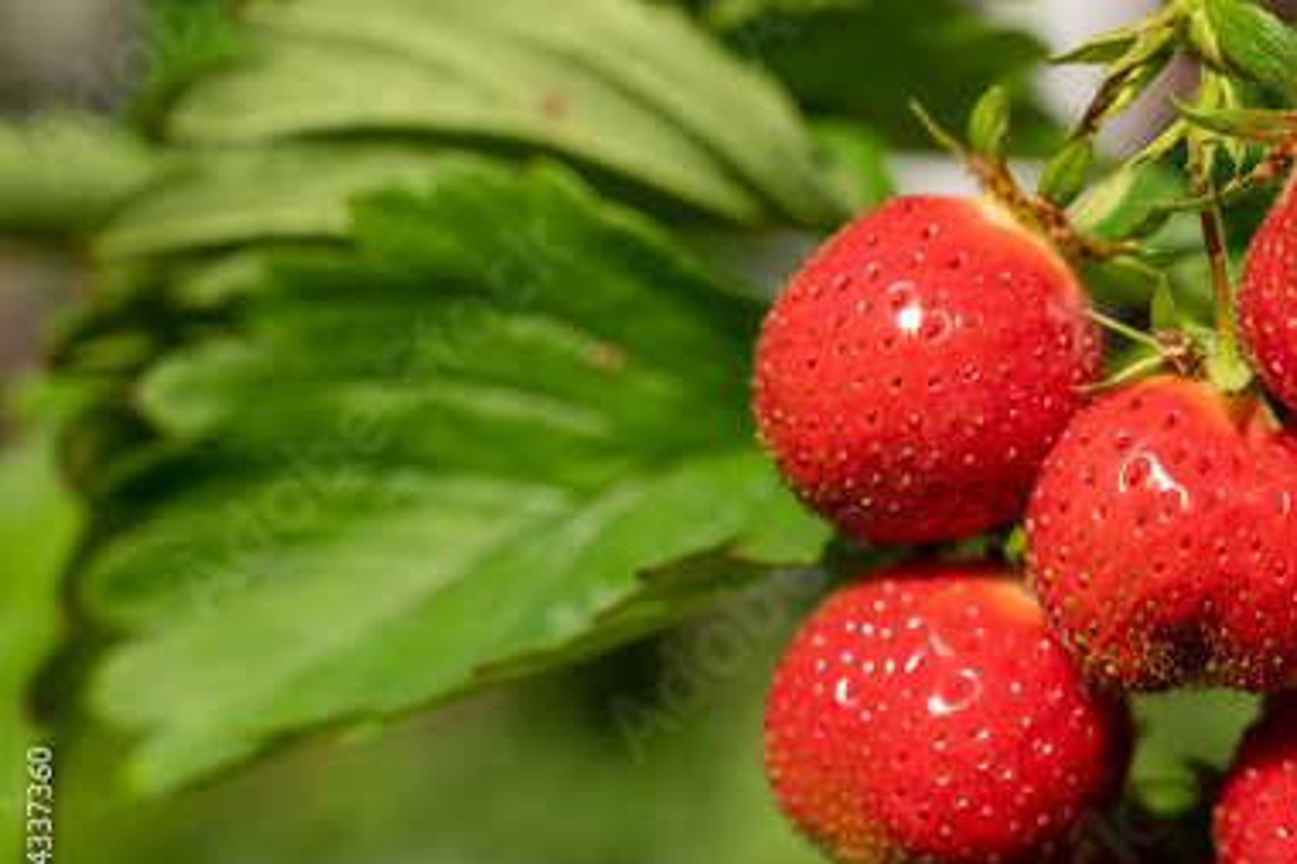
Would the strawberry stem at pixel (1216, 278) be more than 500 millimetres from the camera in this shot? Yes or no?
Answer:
No.
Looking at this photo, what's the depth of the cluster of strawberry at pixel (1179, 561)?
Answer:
226 millimetres.
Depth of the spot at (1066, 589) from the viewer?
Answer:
229 millimetres.
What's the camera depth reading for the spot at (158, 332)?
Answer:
319 millimetres.
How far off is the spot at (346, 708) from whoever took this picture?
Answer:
273 millimetres.
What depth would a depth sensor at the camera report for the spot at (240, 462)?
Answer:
299 millimetres.
